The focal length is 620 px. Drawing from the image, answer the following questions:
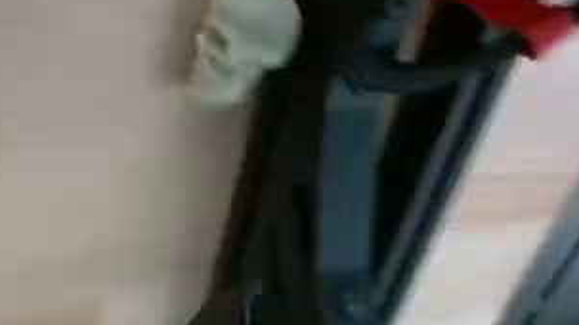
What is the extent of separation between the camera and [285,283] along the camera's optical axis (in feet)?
0.552

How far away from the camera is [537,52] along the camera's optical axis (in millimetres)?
151

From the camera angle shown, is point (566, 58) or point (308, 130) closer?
point (308, 130)

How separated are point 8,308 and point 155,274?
4.5 cm

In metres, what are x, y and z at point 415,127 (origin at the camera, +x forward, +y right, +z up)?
(0.204, 0.038, 0.011)

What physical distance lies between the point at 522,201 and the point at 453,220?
1.65 inches

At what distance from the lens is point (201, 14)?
6.06 inches

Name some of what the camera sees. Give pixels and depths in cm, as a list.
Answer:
- pale skull [247,37]: 15.2 cm

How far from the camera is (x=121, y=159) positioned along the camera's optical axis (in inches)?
6.33

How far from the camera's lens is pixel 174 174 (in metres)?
0.172

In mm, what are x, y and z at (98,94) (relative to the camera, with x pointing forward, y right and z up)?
(149, -47, 17)

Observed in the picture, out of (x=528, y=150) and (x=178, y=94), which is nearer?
(x=178, y=94)

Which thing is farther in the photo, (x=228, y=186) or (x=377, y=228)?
(x=377, y=228)

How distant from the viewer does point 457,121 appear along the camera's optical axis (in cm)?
20.0

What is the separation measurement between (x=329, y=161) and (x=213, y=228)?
0.048 metres

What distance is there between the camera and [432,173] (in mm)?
208

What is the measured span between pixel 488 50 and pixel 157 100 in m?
0.081

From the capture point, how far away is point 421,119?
7.99 inches
